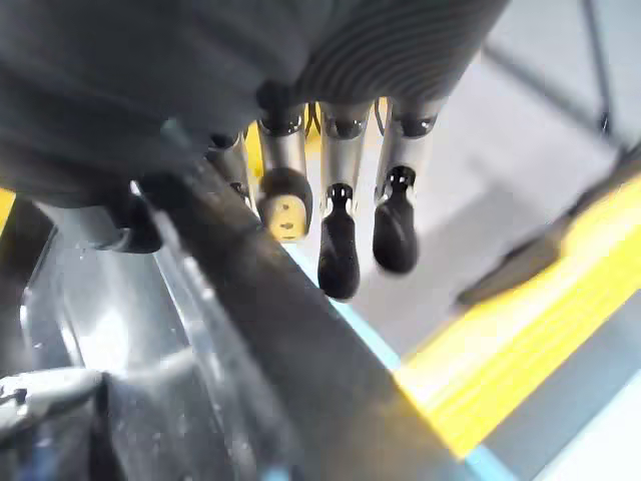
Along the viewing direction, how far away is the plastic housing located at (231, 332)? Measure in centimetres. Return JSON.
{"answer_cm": 6.5}
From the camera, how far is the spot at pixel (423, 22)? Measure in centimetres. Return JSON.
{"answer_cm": 4.9}
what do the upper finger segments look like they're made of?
They look like silvery metal.
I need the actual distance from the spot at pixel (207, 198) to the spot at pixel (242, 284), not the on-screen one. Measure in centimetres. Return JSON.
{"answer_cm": 3.2}
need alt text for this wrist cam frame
A robotic hand with metal and black fingers reaches past a dark bar, with a bright yellow strip off to the right.
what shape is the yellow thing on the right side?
It's a long, straight strip running diagonally.
